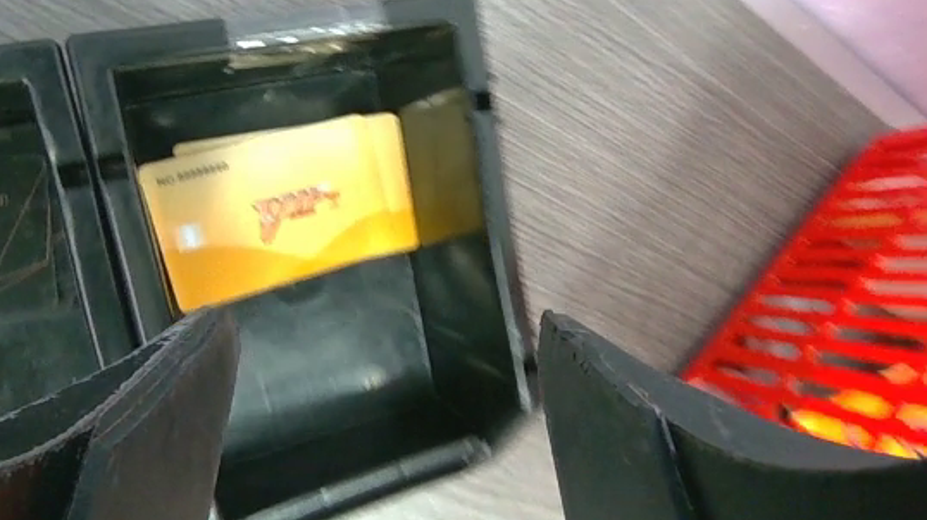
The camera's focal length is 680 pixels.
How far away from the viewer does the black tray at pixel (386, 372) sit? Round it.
It's roughly 29 cm from the lens.
